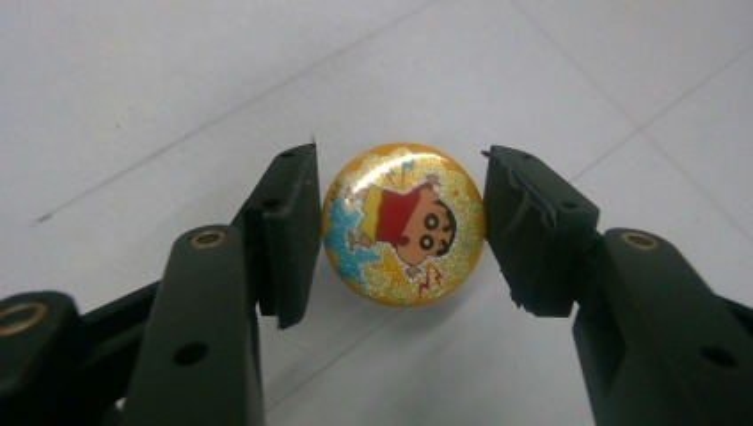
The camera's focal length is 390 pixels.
For a 3 inches opening, is the round badge at (404, 226) narrow enough?
Answer:
yes
